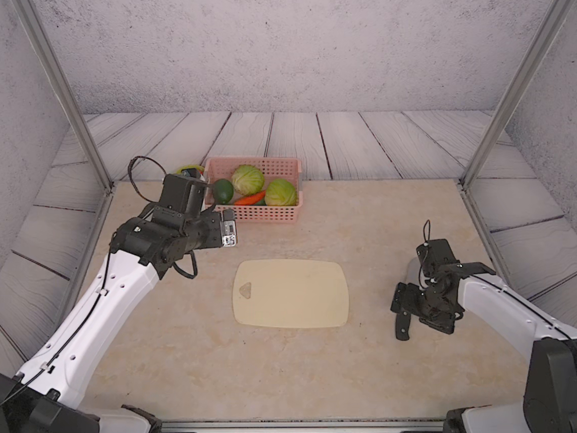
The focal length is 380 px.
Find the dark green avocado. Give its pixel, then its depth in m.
(221, 189), 1.168 m
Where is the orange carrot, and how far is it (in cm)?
(251, 199), 117.5 cm
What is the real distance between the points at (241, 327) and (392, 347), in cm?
35.9
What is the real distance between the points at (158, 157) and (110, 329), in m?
0.817
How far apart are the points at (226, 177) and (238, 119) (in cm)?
20.1
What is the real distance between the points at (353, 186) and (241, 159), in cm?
37.0
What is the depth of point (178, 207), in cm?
56.0
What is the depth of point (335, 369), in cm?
85.5
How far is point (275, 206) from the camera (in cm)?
108.1
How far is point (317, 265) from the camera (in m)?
1.033
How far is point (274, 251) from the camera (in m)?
1.067
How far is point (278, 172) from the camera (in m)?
1.225
